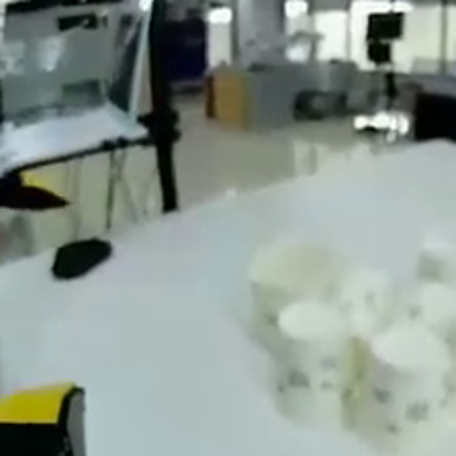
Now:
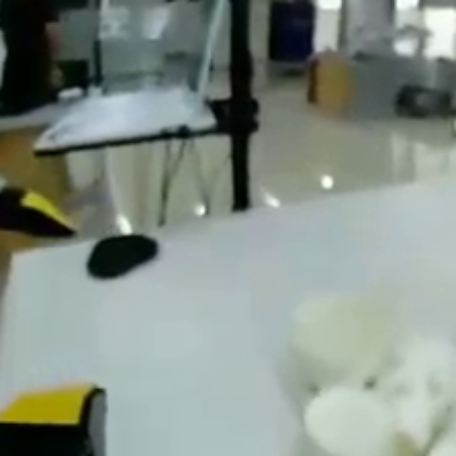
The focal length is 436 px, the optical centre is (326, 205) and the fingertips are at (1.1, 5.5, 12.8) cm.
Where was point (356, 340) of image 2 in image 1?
[305, 271]
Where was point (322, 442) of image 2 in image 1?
[296, 335]
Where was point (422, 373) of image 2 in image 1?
[361, 295]
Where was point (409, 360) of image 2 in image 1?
[349, 288]
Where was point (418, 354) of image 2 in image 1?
[355, 283]
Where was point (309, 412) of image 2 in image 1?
[282, 318]
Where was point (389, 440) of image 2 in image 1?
[346, 341]
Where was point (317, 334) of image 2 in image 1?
[272, 270]
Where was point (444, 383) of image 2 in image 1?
[380, 301]
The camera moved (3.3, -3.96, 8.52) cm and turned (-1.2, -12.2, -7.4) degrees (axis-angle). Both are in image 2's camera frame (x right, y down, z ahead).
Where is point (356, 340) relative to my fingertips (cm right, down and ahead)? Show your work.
Same point in image 1: (305, 271)
Lens distortion: small
Corrected for the turn = (305, 271) rotated by (1.2, 12.2, 7.4) degrees = (390, 265)
Parallax in y = 265 - 340 = -75 px
Pixels from centre = 265 - 205 = 60 px
Depth = (focal length * move down - pixels from centre * move ahead) / parallax = (436 * (-3.96) - 60 * 8.52) / (-75) = (-1726.56 - 511.2) / (-75) = -2237.76 / (-75) = 29.8 cm
Right of the camera ≈ 2.1 cm
Down from the camera ≈ 9.6 cm
From the fingertips = (right, down, depth) - fingertips = (2.1, 9.6, 29.8) - (1.1, 5.5, 12.8) = (1.0, 4.1, 17.0) cm
Between the fingers? no
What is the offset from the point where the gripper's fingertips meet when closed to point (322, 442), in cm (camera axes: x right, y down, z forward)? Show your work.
Same point in image 1: (296, 335)
Lens distortion: too large to triangulate
Estimated depth ≈ 20.3 cm
Right of the camera ≈ -0.3 cm
Down from the camera ≈ 12.4 cm
From the fingertips = (right, down, depth) - fingertips = (-0.3, 12.4, 20.3) - (1.1, 5.5, 12.8) = (-1.4, 6.9, 7.5) cm
Between the fingers? no
